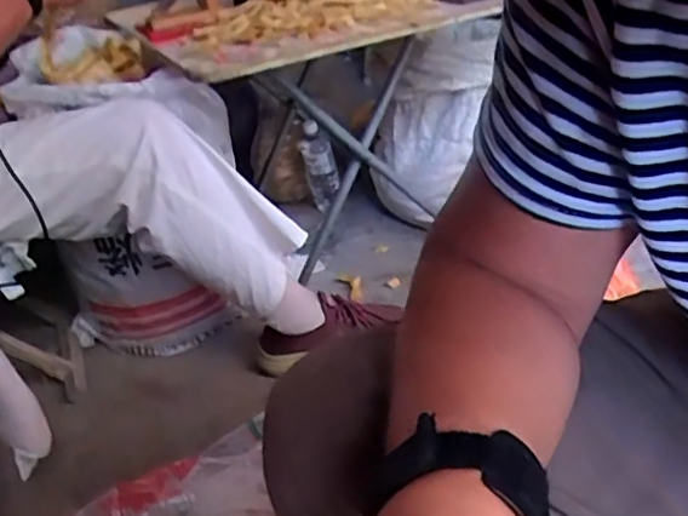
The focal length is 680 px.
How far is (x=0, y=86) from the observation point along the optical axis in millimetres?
833

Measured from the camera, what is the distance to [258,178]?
141.0 centimetres

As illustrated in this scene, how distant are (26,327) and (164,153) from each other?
0.510 metres

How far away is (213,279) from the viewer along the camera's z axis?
3.022ft

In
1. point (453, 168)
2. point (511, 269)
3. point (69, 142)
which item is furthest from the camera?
point (453, 168)

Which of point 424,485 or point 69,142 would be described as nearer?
point 424,485

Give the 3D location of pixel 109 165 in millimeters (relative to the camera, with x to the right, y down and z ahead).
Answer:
(-282, -112, 814)

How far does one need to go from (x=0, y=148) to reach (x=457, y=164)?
0.746 metres

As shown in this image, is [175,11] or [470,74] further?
[470,74]

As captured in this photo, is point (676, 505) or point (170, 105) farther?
point (170, 105)

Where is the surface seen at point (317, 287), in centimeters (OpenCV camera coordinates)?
(-4.8, 5.5, 124.2)

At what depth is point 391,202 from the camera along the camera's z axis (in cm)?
132.1

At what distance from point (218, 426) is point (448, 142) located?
623 mm

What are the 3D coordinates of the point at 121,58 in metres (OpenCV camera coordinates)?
(-0.315, -0.282, 0.956)

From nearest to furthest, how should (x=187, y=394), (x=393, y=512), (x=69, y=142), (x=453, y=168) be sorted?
(x=393, y=512), (x=69, y=142), (x=187, y=394), (x=453, y=168)

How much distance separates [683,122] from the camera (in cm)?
25.2

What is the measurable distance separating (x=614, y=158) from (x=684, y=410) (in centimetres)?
17.5

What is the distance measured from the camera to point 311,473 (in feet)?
1.138

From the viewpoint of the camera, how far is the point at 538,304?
32.6 cm

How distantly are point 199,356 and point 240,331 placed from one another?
0.254 ft

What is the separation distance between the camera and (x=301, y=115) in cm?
143.9

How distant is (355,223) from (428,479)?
1176 millimetres

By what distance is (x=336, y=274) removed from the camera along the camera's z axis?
1.262m
